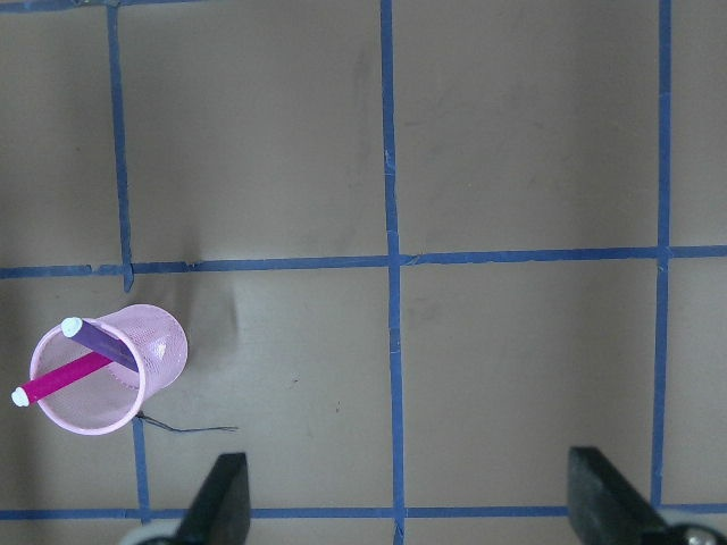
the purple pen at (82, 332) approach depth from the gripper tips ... 0.221 metres
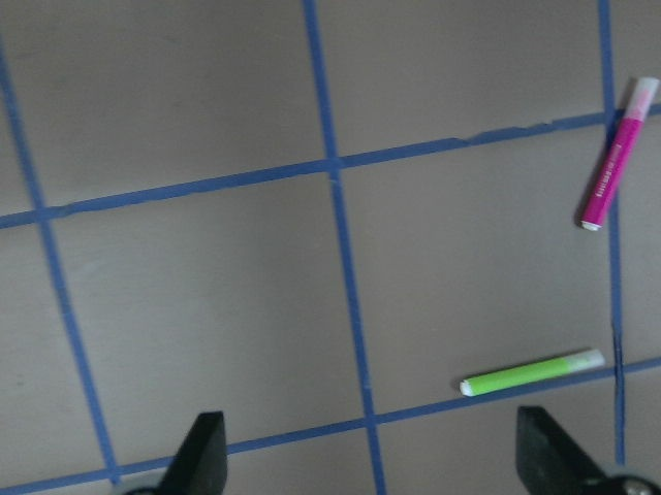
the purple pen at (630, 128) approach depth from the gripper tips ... 0.258 metres
